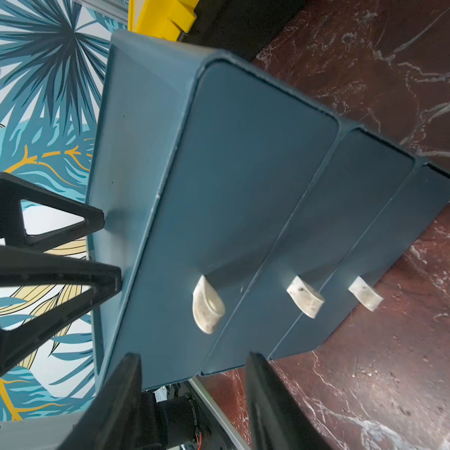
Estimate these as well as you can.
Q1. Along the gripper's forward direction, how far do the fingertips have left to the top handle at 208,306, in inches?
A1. 1.2 inches in the pointing direction.

